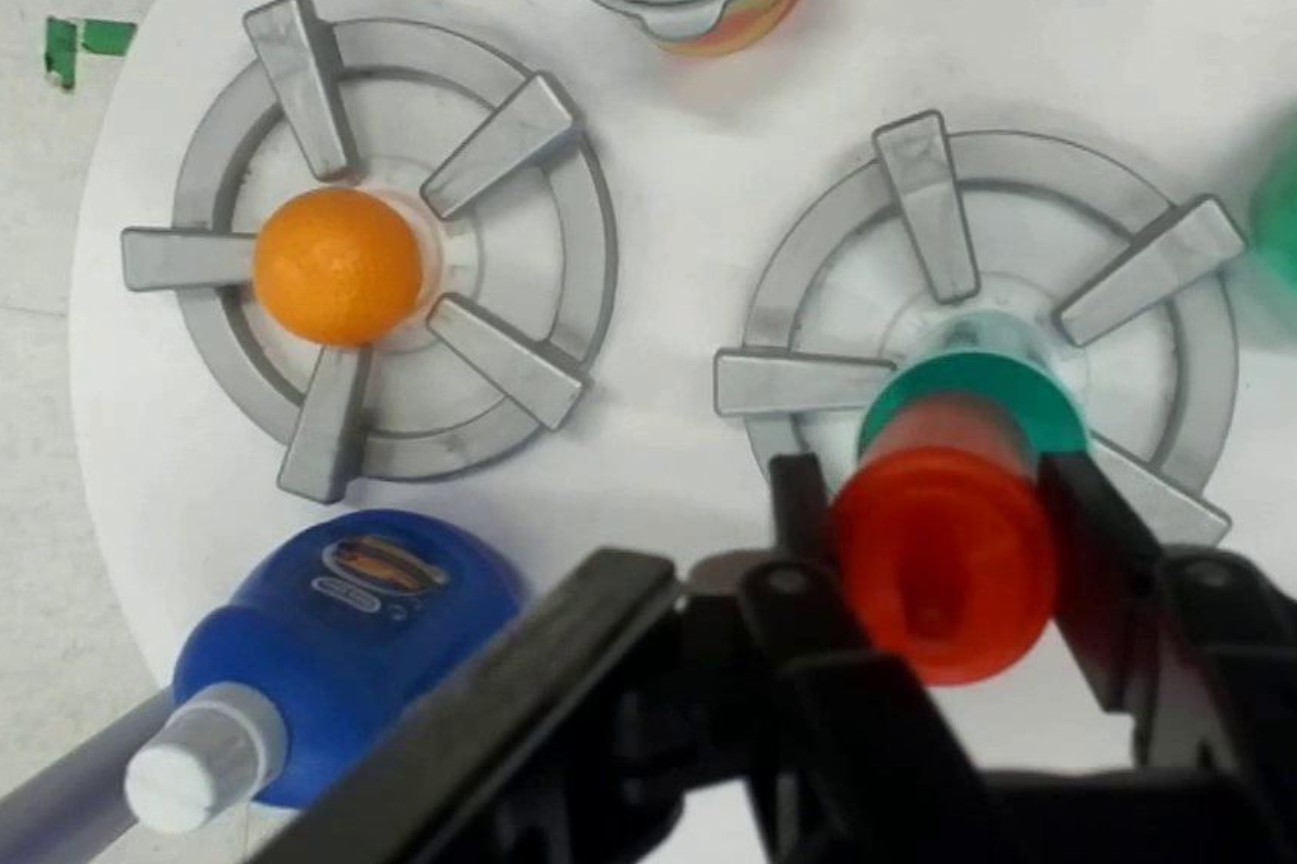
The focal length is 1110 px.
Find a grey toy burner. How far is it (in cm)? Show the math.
Pixel: (432, 123)
Edges: (281, 440), (499, 53)
Span in the image = sqrt((499 - 281)^2 + (440 - 53)^2) = 444 px
Real span ≈ 13.2 cm
Depth = focal length * real span / span in the image = 1110 * 13.2 / 444 = 33.0 cm
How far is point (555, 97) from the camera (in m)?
0.298
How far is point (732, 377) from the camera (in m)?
0.299
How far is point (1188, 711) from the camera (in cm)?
9.6
